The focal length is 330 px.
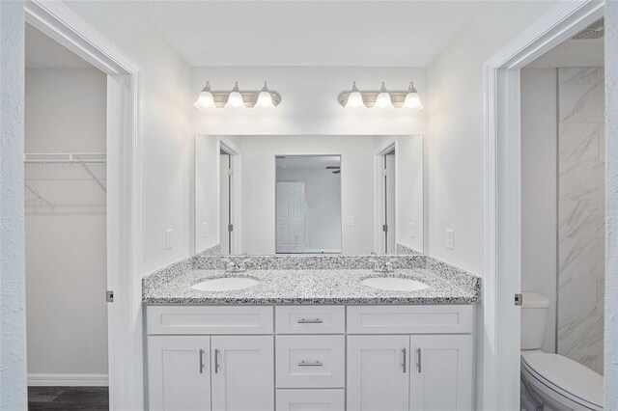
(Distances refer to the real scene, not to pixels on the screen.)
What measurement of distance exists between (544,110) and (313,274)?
6.17 ft

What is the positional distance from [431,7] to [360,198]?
4.01ft

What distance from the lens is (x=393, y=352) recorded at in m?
1.69

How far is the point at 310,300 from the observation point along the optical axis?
5.49ft

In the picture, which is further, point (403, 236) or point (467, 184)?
point (403, 236)

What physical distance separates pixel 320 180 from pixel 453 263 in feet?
3.36

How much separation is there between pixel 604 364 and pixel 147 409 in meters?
1.94

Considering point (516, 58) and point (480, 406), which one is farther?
point (480, 406)

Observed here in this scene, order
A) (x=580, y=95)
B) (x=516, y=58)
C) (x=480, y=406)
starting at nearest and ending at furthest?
(x=516, y=58), (x=480, y=406), (x=580, y=95)

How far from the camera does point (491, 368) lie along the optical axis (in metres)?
1.58

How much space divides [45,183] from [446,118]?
2.80 metres

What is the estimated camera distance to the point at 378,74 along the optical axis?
2.29m

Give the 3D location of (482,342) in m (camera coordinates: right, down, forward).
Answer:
(0.89, 0.70, 1.67)

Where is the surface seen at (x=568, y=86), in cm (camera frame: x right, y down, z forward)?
(172, -79, 216)

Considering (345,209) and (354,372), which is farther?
(345,209)

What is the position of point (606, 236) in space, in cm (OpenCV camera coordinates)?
(59, 6, 65)

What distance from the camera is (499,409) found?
1563mm

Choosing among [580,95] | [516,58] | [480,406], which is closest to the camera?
[516,58]

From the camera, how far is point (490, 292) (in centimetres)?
158

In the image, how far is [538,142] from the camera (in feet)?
7.06

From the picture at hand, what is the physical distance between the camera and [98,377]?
2.39 m

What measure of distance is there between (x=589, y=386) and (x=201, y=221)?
7.81 feet

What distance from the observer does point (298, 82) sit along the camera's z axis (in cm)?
229
